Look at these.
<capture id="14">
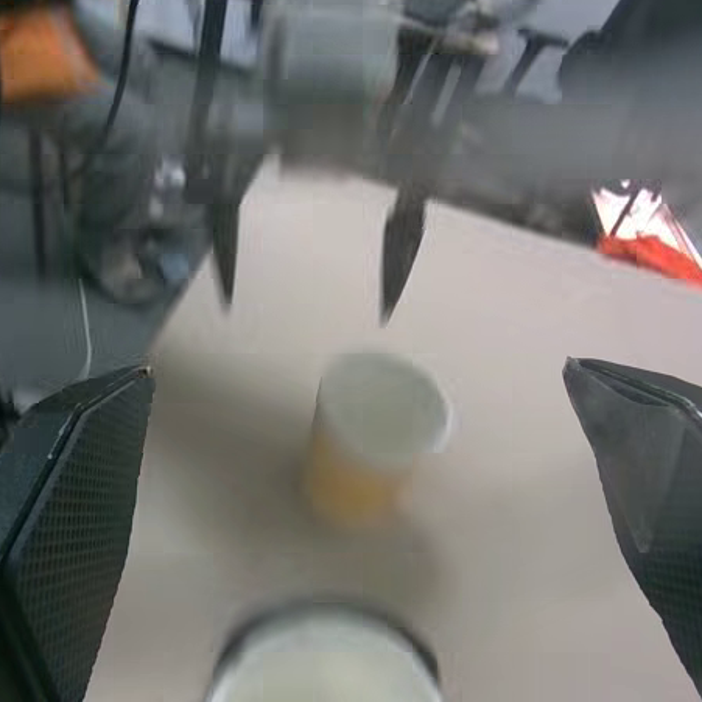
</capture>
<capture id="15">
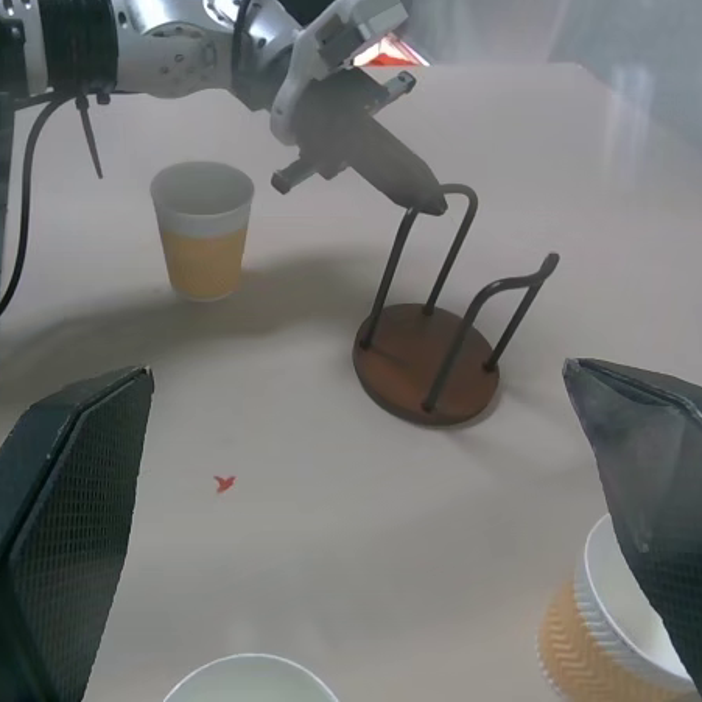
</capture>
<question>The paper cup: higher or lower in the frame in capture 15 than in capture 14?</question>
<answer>higher</answer>
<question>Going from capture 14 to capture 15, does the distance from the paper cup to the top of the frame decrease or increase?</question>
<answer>decrease</answer>
